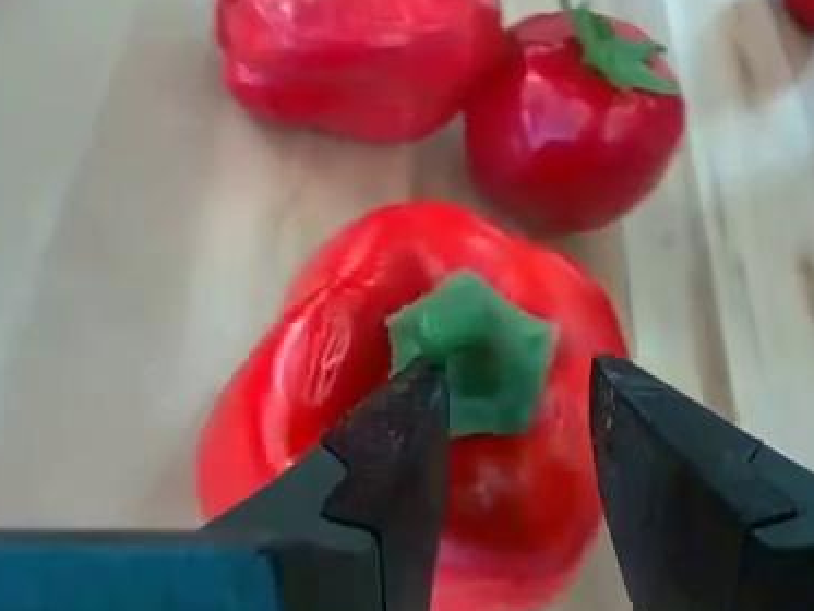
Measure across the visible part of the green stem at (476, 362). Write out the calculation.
Real size ≈ 2.7 cm
Edges: (397, 309), (537, 403)
Size in the image = √((537 − 397)² + (403 − 309)²) = 169 px
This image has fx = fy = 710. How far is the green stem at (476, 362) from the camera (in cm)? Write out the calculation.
Distance = focal length × real size ÷ size in the image = 710 × 2.7 ÷ 169 = 11.3 cm
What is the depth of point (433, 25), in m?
0.179
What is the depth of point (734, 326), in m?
0.272
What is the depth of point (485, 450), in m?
0.115
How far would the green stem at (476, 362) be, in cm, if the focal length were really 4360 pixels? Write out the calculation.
Distance = focal length × real size ÷ size in the image = 4360 × 2.7 ÷ 169 = 69.7 cm
